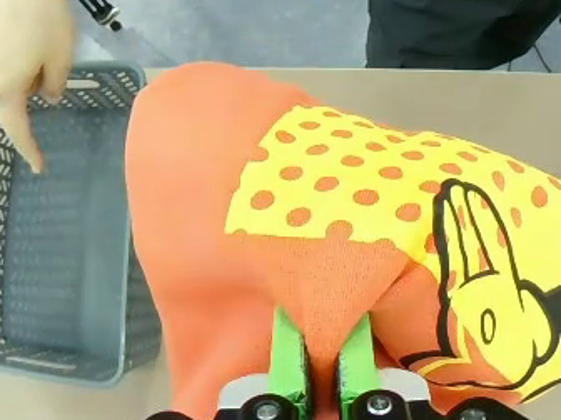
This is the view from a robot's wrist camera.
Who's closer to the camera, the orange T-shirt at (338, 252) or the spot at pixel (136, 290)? The orange T-shirt at (338, 252)
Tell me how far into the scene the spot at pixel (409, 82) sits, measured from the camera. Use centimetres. Approx. 63.9 centimetres
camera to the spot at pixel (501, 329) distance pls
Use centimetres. Approx. 12.9 centimetres
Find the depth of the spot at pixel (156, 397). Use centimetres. Approx. 63.4 centimetres
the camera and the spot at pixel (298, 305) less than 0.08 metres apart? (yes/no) No
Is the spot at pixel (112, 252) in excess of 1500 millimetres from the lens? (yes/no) No
